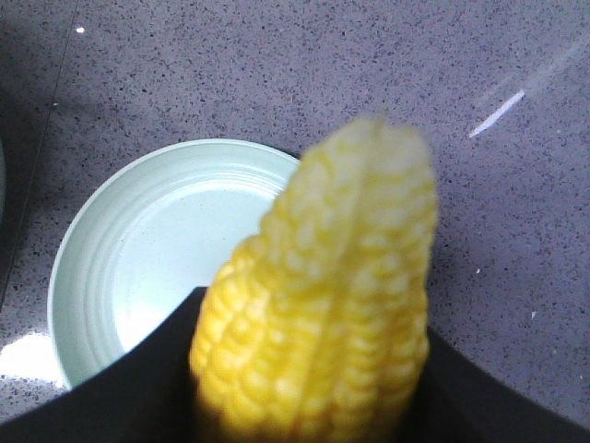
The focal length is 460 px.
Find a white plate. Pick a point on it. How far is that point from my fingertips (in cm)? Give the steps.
Where the fingertips would meet: at (294, 320), depth ~ 12.0 cm
White plate: at (152, 235), depth ~ 30.0 cm
Ahead = object depth - fingertip depth = 30.0 - 12.0 = 18.0 cm
Right of the fingertips ~ -9.3 cm
Down from the fingertips ~ -1.1 cm
Total distance = sqrt(ahead**2 + right**2 + down**2) = sqrt(18.0**2 + (-9.3)**2 + (-1.1)**2) = 20.3 cm
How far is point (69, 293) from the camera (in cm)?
28.0
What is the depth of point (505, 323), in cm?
31.6
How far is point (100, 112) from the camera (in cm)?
32.3
